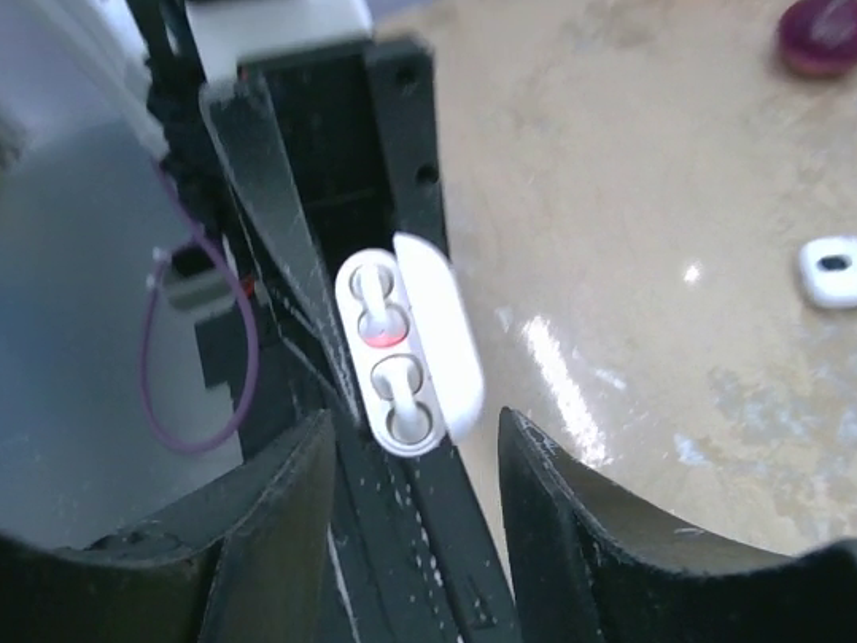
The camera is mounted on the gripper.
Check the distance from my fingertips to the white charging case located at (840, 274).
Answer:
39.7 centimeters.
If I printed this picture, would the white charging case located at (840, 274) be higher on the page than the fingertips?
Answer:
Yes.
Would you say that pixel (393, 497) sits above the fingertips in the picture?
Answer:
No.
